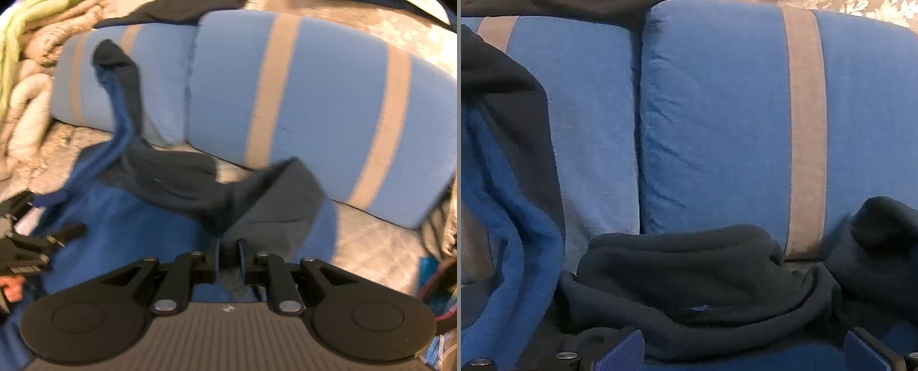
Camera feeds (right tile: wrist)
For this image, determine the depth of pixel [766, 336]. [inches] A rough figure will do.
12 in

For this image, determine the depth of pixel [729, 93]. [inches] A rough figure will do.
18 in

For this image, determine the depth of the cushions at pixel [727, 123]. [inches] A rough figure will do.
18 in

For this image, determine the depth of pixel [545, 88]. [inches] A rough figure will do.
17 in

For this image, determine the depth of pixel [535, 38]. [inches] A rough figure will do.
17 in

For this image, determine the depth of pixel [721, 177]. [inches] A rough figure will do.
18 in

